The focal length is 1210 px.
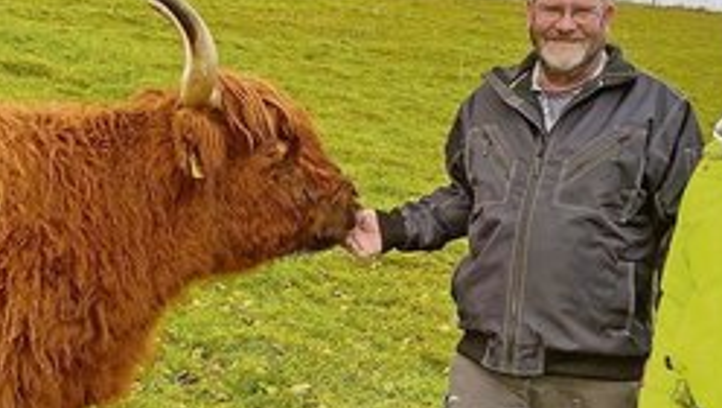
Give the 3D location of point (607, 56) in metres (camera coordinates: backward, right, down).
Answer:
(-5.16, 1.04, -0.62)

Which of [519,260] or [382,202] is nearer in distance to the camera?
[519,260]

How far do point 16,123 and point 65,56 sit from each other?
1772cm

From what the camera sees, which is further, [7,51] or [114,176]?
[7,51]

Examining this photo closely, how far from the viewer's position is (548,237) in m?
4.98

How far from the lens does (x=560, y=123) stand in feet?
16.7

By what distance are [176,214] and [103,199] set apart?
1.19 feet

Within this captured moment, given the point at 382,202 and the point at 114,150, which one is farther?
the point at 382,202

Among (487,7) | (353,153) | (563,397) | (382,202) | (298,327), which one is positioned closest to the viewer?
(563,397)

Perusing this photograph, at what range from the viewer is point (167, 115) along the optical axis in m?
5.59

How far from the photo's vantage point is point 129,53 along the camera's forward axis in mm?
23846

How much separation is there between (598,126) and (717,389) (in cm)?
139

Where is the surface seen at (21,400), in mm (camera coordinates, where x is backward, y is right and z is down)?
(-5095, -1436, 833)

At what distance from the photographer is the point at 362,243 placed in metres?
5.85

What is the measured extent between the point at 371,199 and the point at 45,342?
12.5 meters

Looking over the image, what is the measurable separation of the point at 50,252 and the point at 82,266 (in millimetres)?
160

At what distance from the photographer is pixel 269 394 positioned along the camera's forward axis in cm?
926

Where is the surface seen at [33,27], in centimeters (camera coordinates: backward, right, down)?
(-2449, -659, -354)

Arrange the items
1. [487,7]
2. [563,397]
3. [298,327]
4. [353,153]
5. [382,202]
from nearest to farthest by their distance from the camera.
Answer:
[563,397] → [298,327] → [382,202] → [353,153] → [487,7]

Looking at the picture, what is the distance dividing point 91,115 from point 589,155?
7.51 feet

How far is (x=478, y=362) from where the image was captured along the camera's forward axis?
525cm

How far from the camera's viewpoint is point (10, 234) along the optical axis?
16.5ft

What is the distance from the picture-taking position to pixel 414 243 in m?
5.72
